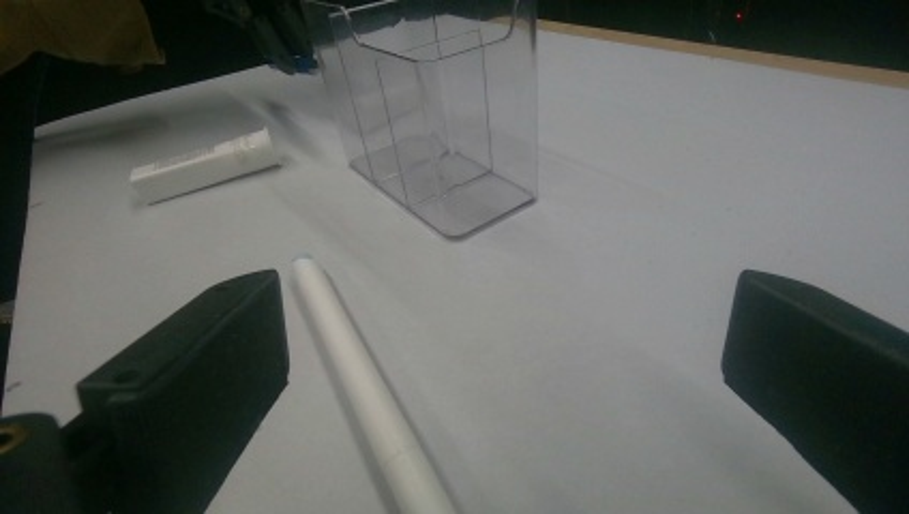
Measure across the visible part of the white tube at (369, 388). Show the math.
True size ~ 1.2 cm
Edges: (350, 400), (382, 382)
Size in pixels = sqrt((382 - 350)**2 + (400 - 382)**2) = 37 px
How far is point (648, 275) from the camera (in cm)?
19.7
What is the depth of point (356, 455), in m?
0.147
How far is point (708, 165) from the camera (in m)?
0.260
